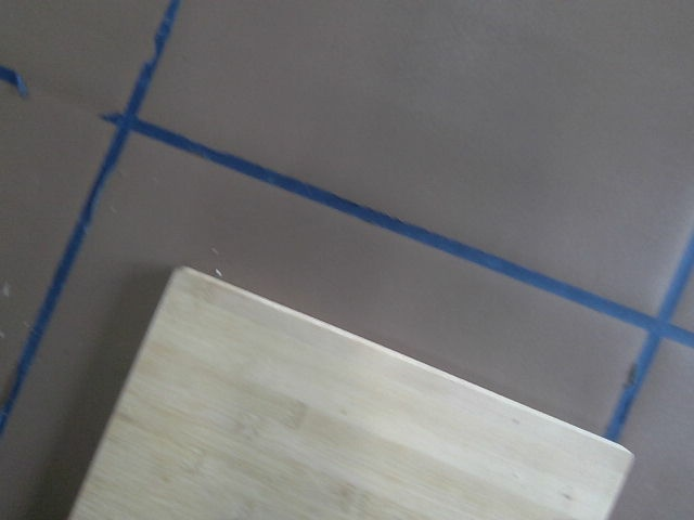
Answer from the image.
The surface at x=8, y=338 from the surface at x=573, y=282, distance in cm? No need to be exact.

Best guess: 40 centimetres.

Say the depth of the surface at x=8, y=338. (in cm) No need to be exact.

The surface at x=8, y=338 sits about 36 centimetres away.

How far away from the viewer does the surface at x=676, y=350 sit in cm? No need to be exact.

35 centimetres from the camera.

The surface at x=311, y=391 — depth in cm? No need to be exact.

Maybe 34 centimetres.

